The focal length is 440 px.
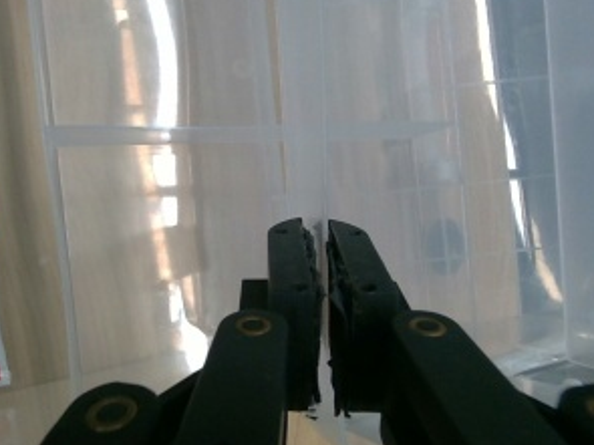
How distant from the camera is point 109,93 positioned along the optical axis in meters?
0.268

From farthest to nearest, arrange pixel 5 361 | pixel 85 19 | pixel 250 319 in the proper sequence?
1. pixel 85 19
2. pixel 5 361
3. pixel 250 319

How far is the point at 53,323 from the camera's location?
252 millimetres

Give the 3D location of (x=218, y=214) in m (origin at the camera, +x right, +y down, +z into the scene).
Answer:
(-0.052, -0.005, 0.288)

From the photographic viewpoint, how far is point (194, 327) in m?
0.287

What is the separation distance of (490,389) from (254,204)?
24.2 centimetres

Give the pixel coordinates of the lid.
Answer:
[373,115]

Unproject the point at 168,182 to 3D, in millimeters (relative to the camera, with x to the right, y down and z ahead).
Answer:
(-83, -26, 280)

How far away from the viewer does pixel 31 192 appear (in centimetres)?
24.8

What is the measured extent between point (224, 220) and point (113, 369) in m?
0.117

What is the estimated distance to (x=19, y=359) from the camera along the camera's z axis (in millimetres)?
244

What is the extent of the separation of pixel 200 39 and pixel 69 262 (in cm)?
16.6

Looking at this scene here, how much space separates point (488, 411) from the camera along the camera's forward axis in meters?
0.056

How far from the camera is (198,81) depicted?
11.28 inches

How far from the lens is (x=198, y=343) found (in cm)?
28.8

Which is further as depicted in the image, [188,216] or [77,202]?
[188,216]

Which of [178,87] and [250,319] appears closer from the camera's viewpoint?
[250,319]

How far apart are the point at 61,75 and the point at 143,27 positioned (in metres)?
0.061
